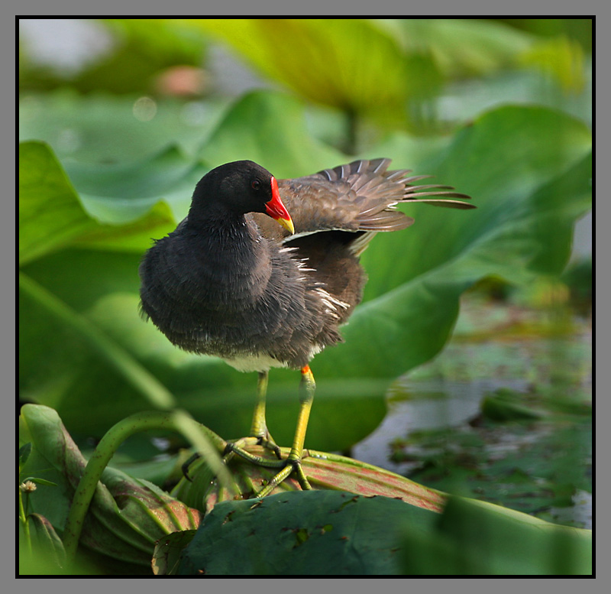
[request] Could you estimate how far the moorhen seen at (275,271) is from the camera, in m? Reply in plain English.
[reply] The camera is separated from the moorhen seen at (275,271) by 0.734 m.
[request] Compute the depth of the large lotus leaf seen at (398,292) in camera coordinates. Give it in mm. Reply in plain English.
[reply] In this image, the depth of the large lotus leaf seen at (398,292) is roughly 854 mm.
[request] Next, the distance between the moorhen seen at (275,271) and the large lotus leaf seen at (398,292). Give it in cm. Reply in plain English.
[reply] distance from the moorhen seen at (275,271) to the large lotus leaf seen at (398,292) is roughly 14.8 cm
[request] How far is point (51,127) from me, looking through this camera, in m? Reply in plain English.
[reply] The distance between the lens and point (51,127) is 1.262 m.
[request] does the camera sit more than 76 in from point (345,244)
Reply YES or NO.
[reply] NO
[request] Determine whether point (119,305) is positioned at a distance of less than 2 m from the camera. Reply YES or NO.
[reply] YES
